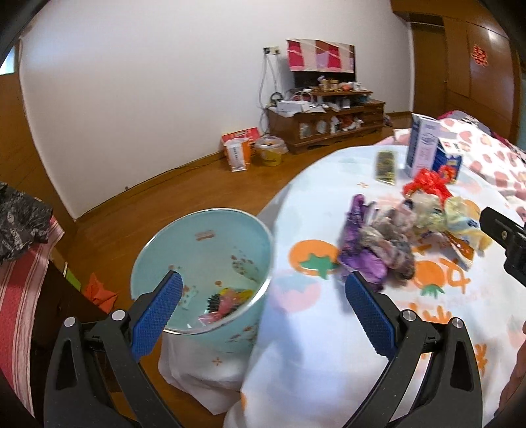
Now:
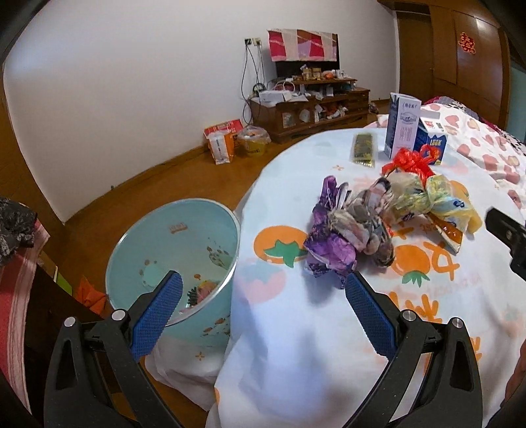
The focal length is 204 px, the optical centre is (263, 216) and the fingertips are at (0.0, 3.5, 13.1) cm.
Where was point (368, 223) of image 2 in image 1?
[393, 240]
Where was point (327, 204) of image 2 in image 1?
[356, 221]
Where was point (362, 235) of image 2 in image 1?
[391, 251]
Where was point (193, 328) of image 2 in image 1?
[221, 335]
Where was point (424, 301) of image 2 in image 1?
[439, 311]
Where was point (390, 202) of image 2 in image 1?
[413, 221]
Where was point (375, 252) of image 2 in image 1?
[399, 266]
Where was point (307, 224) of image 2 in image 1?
[337, 239]
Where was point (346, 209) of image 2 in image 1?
[374, 226]
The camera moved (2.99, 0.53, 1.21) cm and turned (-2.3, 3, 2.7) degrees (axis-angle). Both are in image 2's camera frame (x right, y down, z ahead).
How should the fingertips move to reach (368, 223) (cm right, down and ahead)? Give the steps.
In image 1: (393, 240)
Lens distortion: too large to triangulate
Depth by eye ≈ 17.7 cm
Right of the camera ≈ 10.1 cm
Down from the camera ≈ 0.6 cm
Offset = (right, down, depth) - fingertips = (10.1, 0.6, 17.7) - (0.0, 3.5, 13.1) = (10.1, -2.9, 4.6) cm
Between the fingers? no
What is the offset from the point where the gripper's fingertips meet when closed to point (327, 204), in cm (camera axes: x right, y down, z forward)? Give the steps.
In image 1: (356, 221)
Lens distortion: too large to triangulate
Depth by eye ≈ 22.7 cm
Right of the camera ≈ 7.5 cm
Down from the camera ≈ -1.3 cm
Offset = (right, down, depth) - fingertips = (7.5, -1.3, 22.7) - (0.0, 3.5, 13.1) = (7.5, -4.8, 9.6) cm
Between the fingers? no
